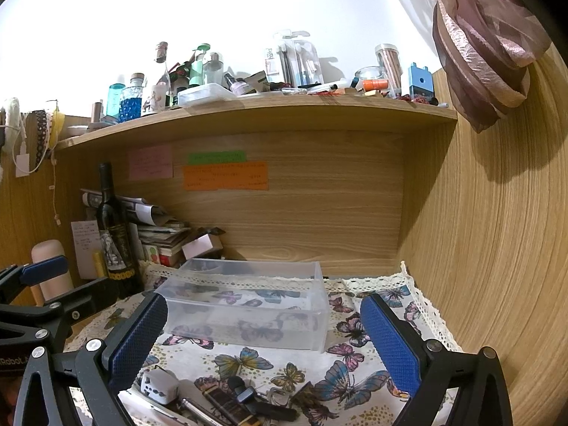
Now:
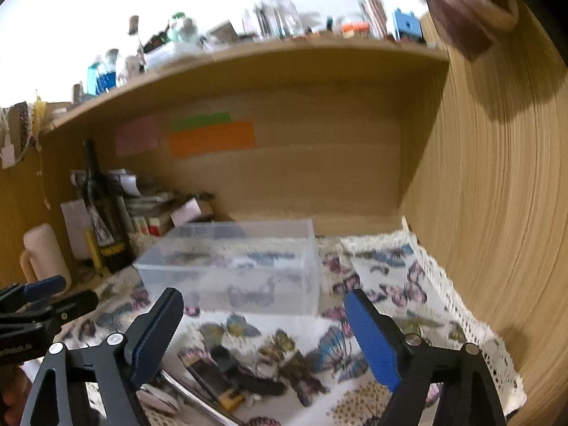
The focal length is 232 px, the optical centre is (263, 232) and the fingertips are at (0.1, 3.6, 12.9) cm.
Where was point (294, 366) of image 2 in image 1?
[306, 395]
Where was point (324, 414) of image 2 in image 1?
out of view
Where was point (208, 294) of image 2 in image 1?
[219, 328]
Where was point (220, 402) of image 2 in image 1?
out of view
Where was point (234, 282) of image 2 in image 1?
[244, 317]
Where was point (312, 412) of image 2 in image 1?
out of view
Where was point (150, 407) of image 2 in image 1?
out of view
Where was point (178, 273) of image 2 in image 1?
[188, 305]
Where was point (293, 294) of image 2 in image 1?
[301, 331]
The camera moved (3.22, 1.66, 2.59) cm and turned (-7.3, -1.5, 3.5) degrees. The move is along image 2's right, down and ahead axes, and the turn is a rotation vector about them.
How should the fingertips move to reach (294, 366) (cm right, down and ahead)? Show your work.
Match in image 1: (306, 395)
Lens distortion: too large to triangulate
Depth ≈ 21.3 cm
Right of the camera ≈ 3.3 cm
Down from the camera ≈ 14.1 cm
Offset = (right, down, depth) - fingertips = (3.3, 14.1, 21.3) - (0.1, 3.6, 12.9) = (3.2, 10.5, 8.4) cm
If I closed now, would that point be between the fingertips? no
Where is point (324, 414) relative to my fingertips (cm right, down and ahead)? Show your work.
Match in image 1: out of view, so can't triangulate
Depth ≈ 14.2 cm
Right of the camera ≈ 5.0 cm
Down from the camera ≈ 15.1 cm
Offset = (right, down, depth) - fingertips = (5.0, 15.1, 14.2) - (0.1, 3.6, 12.9) = (4.9, 11.5, 1.3) cm
If I closed now, would that point be between the fingertips? no
